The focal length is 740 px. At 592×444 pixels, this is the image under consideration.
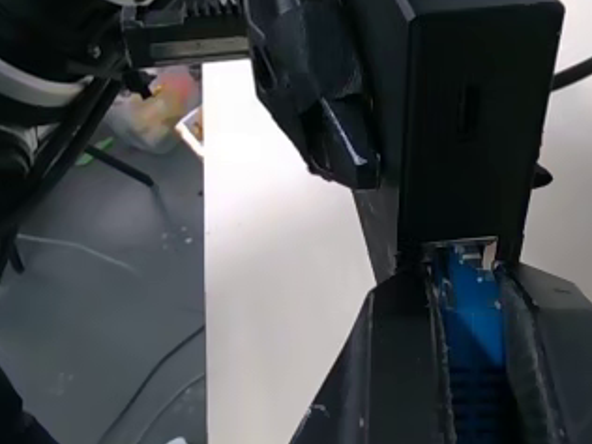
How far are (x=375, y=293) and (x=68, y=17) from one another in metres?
0.195

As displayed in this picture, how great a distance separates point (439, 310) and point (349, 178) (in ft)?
0.096

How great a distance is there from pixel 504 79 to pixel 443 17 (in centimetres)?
1.1

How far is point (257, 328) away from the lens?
0.313 m

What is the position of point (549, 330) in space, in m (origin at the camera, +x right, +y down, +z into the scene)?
(0.025, 0.011, 0.070)

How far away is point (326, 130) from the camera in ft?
0.347

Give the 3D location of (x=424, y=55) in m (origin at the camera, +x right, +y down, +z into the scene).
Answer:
(0.014, -0.019, 0.081)

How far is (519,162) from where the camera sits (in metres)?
0.090

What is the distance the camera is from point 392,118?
0.299ft

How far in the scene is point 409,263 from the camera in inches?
3.88

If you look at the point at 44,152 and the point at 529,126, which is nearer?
the point at 529,126

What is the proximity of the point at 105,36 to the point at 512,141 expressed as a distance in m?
0.196

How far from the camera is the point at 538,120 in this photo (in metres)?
0.087

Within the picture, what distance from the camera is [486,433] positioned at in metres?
0.075

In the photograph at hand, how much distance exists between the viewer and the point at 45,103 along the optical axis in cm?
26.4

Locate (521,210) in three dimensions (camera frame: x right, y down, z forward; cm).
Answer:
(3.0, -0.2, 9.5)

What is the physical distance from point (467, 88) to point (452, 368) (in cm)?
3.2

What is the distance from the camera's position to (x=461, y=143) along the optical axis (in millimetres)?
88

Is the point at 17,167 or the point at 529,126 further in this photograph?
the point at 17,167

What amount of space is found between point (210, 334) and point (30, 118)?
117mm
